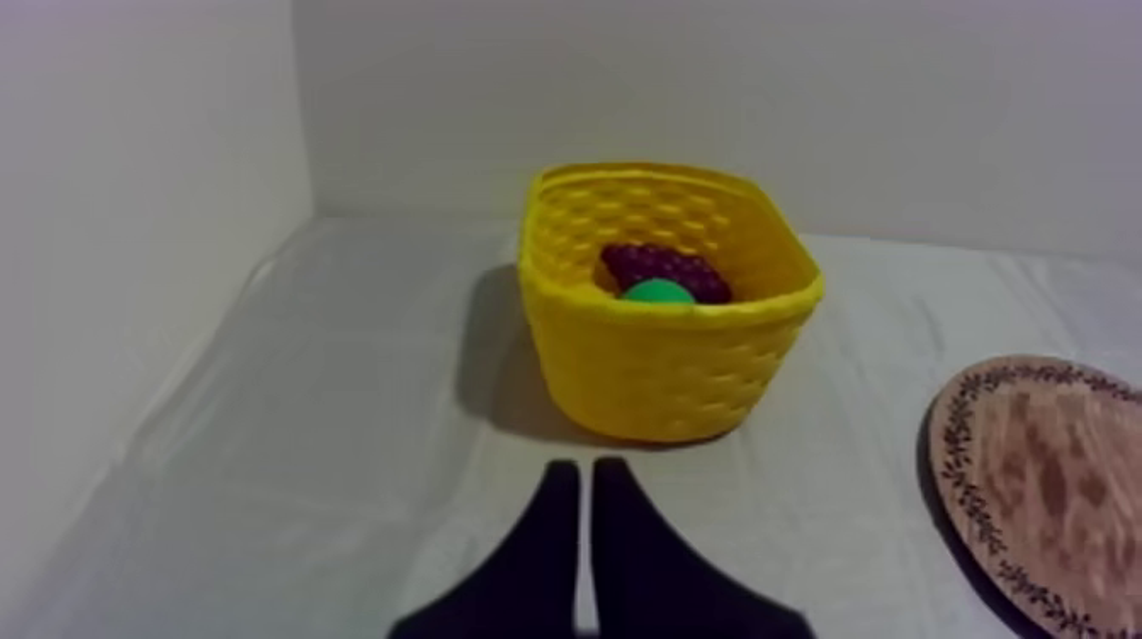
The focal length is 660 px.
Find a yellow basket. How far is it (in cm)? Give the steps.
Pixel: (668, 373)
Edges: (524, 302), (816, 302)
Size in the image = 816 − 524 = 292 px
Real size ≈ 17.0 cm
Depth = focal length × real size ÷ size in the image = 660 × 17.0 ÷ 292 = 38.4 cm
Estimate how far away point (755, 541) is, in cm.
34.9
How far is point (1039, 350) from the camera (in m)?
0.49
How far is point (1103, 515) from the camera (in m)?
0.32
